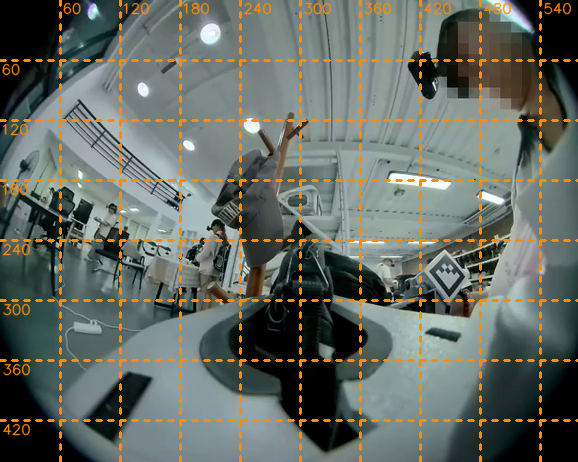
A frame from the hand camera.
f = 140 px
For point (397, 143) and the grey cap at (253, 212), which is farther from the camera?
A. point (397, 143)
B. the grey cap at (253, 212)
A.
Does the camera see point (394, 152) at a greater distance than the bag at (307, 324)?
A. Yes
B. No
A.
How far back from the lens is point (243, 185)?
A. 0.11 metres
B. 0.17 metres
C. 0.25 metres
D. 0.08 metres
C.
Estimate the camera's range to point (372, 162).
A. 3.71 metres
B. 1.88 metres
B.
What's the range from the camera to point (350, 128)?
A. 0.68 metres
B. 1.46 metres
B.
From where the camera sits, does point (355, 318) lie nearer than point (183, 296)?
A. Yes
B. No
A.
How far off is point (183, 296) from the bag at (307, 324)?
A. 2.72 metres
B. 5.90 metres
A.
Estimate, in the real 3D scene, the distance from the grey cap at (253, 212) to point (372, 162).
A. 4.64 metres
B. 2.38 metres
B.
